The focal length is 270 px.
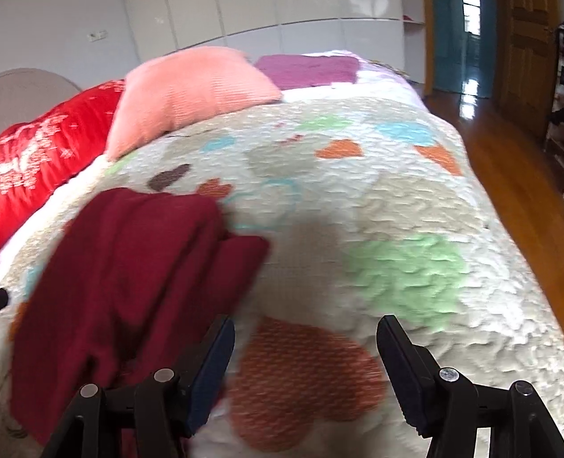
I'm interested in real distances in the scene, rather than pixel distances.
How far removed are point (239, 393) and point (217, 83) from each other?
0.570 m

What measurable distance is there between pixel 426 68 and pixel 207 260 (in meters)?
2.735

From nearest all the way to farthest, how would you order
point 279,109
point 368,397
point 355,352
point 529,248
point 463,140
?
point 368,397 < point 355,352 < point 279,109 < point 529,248 < point 463,140

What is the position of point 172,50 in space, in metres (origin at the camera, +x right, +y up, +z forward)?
(-0.944, 1.524, 1.841)

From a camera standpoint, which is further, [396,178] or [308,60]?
[308,60]

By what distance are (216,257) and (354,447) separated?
0.535 ft

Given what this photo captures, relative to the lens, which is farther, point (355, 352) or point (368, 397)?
point (355, 352)

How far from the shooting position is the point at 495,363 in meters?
0.121

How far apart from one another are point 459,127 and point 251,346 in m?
2.124

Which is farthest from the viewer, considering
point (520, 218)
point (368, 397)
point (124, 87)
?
point (520, 218)

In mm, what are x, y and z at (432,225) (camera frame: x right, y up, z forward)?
(132, 5, 218)

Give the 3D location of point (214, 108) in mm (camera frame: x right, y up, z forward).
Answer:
(-151, 267, 557)

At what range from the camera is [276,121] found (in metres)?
0.484

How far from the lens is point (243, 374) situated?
155mm

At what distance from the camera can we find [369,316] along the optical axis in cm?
17.0

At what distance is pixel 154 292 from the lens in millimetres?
164

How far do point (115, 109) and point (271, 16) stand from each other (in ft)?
4.959

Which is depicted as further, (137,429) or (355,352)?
(355,352)

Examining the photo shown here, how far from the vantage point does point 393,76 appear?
2.363ft

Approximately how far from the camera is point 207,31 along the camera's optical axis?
1691 millimetres

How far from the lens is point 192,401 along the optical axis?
0.210 ft

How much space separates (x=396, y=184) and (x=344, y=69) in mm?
594

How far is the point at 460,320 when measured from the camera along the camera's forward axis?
150mm
